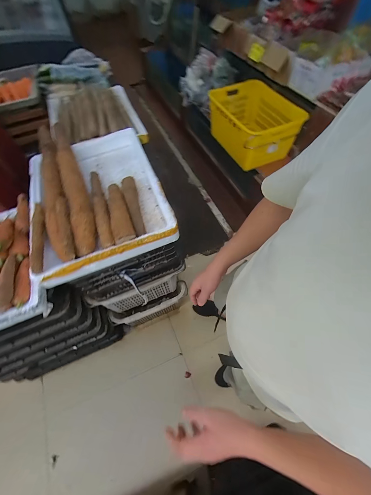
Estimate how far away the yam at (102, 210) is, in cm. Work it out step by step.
Opposite edges: (95, 172), (107, 247)
Actual span ≈ 25.8 cm
Span in the image = √((107 − 95)² + (247 − 172)²) = 76 px
Focal length ≈ 210 px
Distance from the camera = focal length × actual span ÷ span in the image = 210 × 25.8 ÷ 76 = 71.3 cm
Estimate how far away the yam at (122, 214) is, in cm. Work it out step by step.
Opposite edges: (111, 184), (125, 241)
Actual span ≈ 19.5 cm
Span in the image = √((125 − 111)² + (241 − 184)²) = 59 px
Distance from the camera = focal length × actual span ÷ span in the image = 210 × 19.5 ÷ 59 = 69.4 cm
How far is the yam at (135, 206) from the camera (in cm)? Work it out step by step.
Opposite edges: (125, 177), (142, 235)
Actual span ≈ 20.4 cm
Span in the image = √((142 − 125)² + (235 − 177)²) = 60 px
Distance from the camera = focal length × actual span ÷ span in the image = 210 × 20.4 ÷ 60 = 71.4 cm
